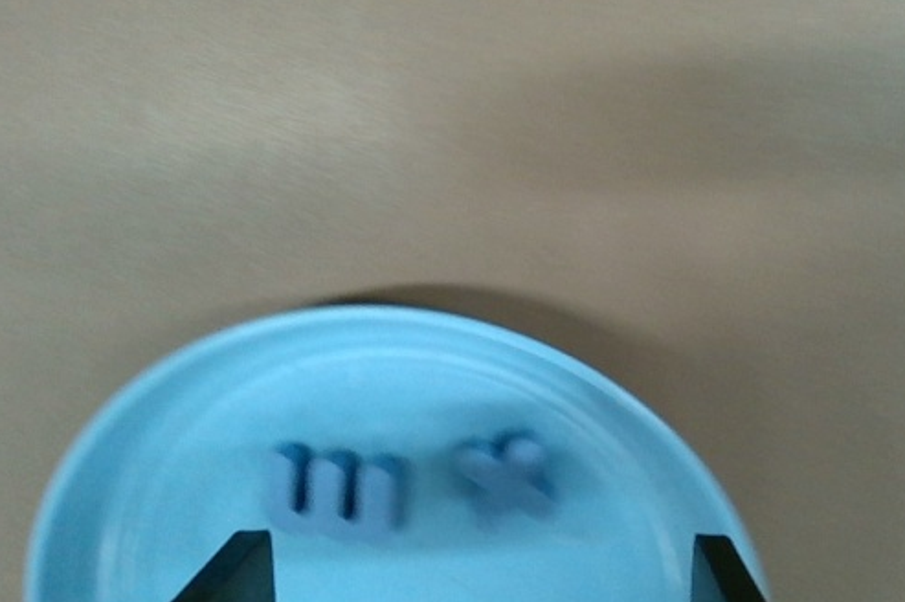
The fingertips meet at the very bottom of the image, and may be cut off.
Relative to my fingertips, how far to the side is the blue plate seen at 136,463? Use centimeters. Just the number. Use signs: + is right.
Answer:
-9.7
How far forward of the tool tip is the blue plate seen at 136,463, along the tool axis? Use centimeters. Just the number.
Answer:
3.1
